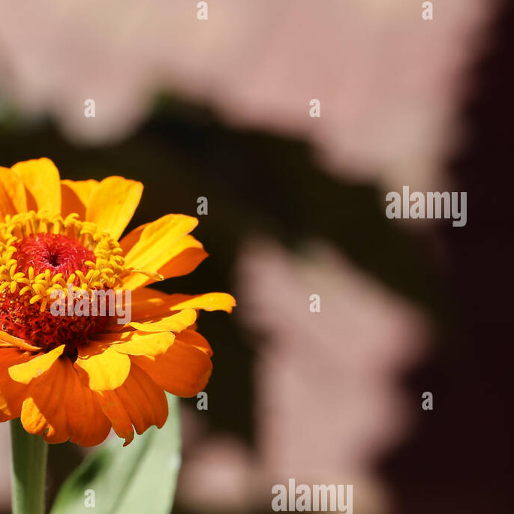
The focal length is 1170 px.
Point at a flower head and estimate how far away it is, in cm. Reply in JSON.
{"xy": [34, 305], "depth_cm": 18.8}
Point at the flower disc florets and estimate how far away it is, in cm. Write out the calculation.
Pixel: (47, 276)
Endpoints: (0, 328), (94, 224)
Span in the image = sqrt((94 - 0)^2 + (328 - 224)^2) = 140 px
Real span: about 2.3 cm
Distance = focal length * real span / span in the image = 1170 * 2.3 / 140 = 19.2 cm
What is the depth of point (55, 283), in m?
0.187
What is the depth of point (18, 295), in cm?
18.9
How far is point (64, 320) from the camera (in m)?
0.188
